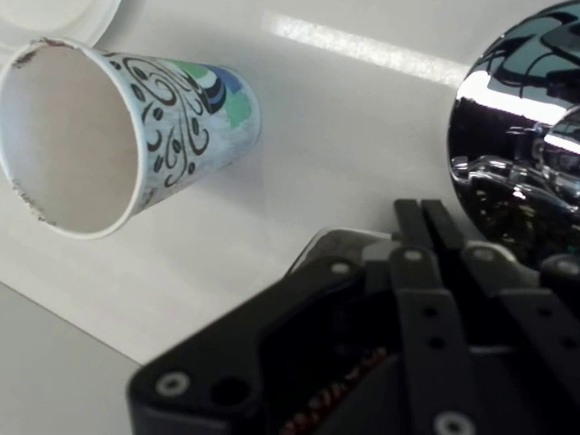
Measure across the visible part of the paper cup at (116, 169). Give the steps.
Physical span ≈ 7.9 cm
Edge pixels: (104, 236), (137, 56)
Span in pixels = √((137 − 104)² + (236 − 56)²) = 183 px
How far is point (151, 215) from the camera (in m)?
0.357
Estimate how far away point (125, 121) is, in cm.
26.1
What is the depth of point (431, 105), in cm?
26.2
